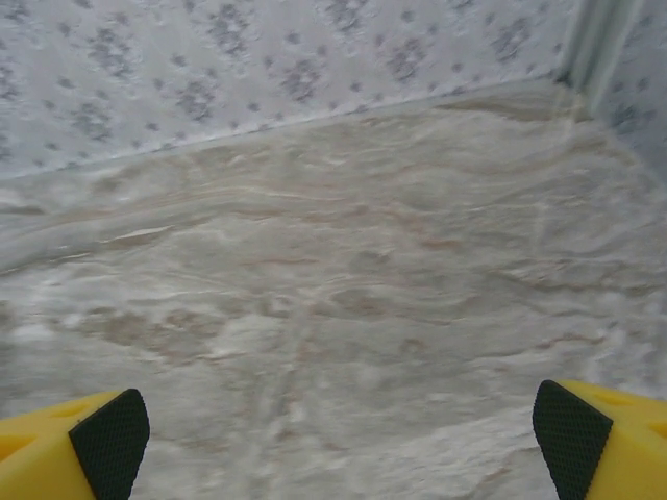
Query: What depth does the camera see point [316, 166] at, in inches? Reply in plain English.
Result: The distance from the camera to point [316, 166] is 15.8 inches.
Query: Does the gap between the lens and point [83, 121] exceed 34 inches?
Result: No.
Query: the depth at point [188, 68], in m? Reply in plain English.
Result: Point [188, 68] is at a depth of 0.404 meters.
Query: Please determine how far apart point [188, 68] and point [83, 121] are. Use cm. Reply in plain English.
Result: Straight-line distance, point [188, 68] to point [83, 121]: 13.2 centimeters.
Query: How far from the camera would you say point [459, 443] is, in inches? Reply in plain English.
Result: The camera is separated from point [459, 443] by 9.3 inches.
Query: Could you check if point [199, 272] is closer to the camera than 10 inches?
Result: No.
